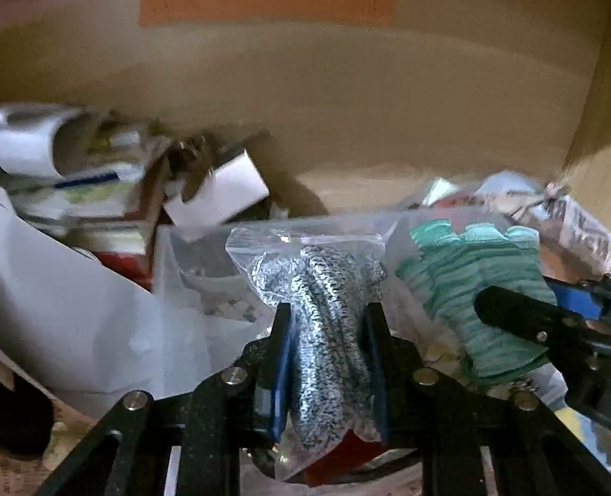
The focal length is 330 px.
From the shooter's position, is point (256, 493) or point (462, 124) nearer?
point (256, 493)

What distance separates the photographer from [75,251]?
163 mm

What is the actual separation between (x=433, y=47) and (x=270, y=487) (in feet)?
1.181

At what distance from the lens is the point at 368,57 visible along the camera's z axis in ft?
0.808

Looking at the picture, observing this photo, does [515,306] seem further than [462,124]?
No

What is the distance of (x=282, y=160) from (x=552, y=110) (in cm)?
34.5

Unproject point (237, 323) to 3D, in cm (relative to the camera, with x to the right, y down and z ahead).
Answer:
(-5.0, 5.5, 23.4)

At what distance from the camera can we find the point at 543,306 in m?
0.111

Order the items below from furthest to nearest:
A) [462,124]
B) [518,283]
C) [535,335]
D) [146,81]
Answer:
[462,124]
[146,81]
[518,283]
[535,335]

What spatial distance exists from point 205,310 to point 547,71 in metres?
0.434

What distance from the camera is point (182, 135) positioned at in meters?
0.262

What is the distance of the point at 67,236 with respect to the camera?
16.1 cm

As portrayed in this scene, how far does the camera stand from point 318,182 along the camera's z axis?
0.325 m

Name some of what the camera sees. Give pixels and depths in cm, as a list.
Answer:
- grey speckled knit glove (326, 313): 10.1 cm
- green glove (472, 292): 14.0 cm
- white sheet (62, 313): 15.7 cm

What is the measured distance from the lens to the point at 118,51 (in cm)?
19.8

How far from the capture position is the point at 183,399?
7.8 centimetres

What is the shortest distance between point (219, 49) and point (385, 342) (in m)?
0.241

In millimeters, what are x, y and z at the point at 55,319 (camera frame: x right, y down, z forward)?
(-150, 45, 153)
